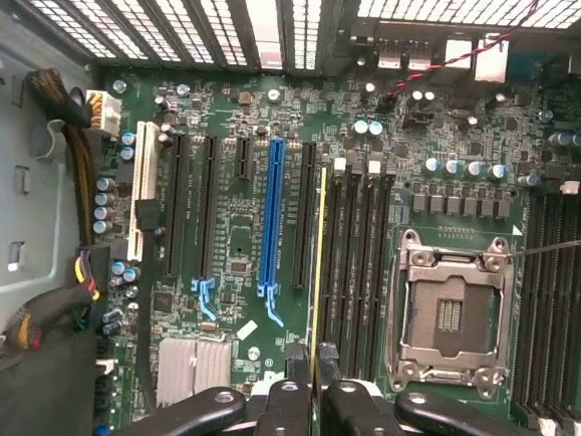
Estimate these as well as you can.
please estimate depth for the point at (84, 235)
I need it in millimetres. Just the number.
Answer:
251
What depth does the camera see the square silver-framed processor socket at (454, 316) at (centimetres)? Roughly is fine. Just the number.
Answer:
25
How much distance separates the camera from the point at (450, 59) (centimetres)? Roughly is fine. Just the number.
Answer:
22
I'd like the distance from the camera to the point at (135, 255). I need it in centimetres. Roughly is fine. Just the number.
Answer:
24
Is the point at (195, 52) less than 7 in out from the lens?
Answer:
No.
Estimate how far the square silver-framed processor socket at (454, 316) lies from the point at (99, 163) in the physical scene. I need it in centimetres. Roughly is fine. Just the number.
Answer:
25
